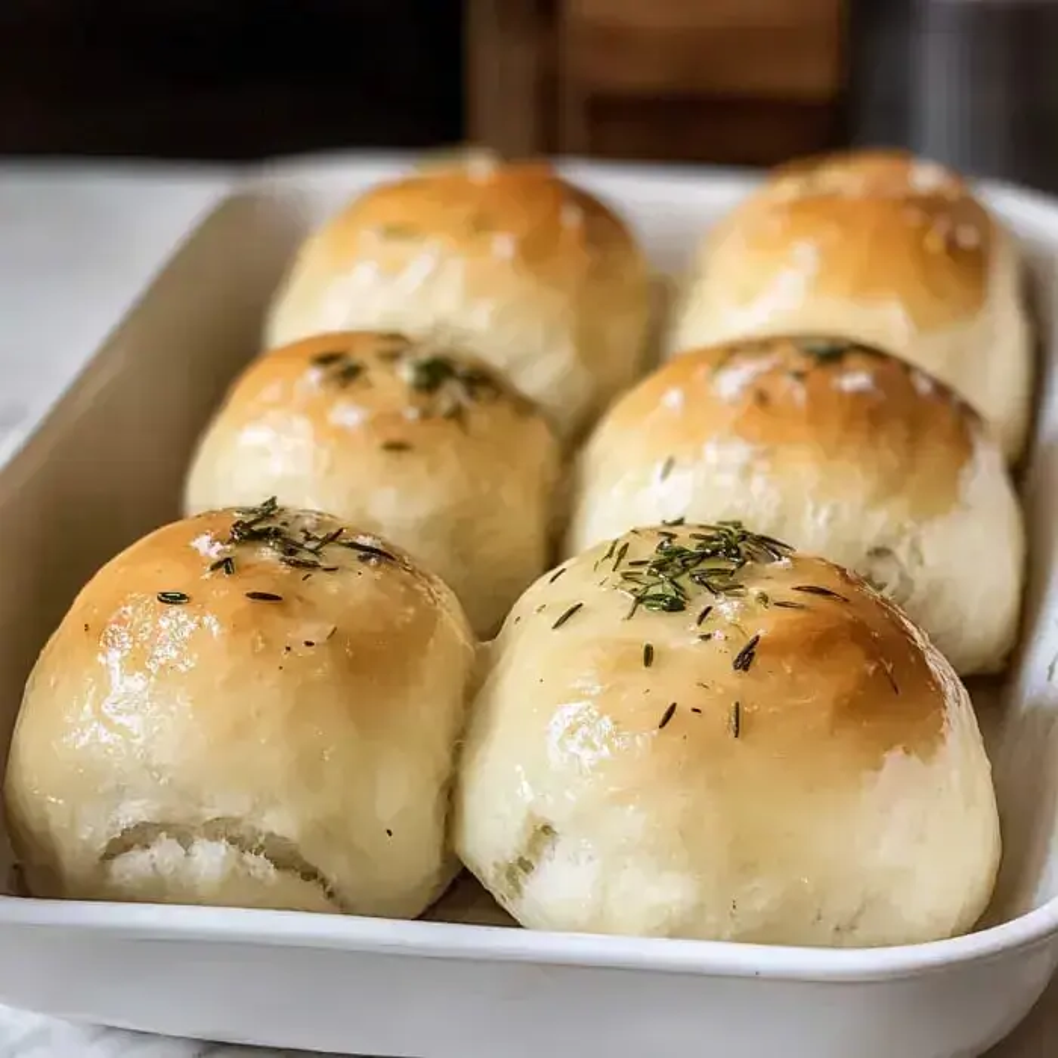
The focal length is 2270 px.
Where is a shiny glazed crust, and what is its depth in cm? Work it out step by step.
Position in the image: (723, 753)
Edge pixels: (478, 703), (995, 807)
Size in pixels = sqrt((995 - 478)^2 + (807 - 703)^2) = 527 px
Real size ≈ 7.3 cm
Distance from the camera = focal length * real size / size in pixels = 2270 * 7.3 / 527 = 31.4 cm
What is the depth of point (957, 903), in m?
0.318
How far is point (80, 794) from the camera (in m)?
0.323
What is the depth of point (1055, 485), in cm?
42.9
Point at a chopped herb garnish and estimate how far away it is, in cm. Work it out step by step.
Position in the image: (694, 566)
Edge pixels: (617, 587), (780, 541)
Size in pixels = sqrt((780 - 617)^2 + (587 - 541)^2) = 169 px
Real size ≈ 2.5 cm
Distance from the camera = focal length * real size / size in pixels = 2270 * 2.5 / 169 = 33.6 cm
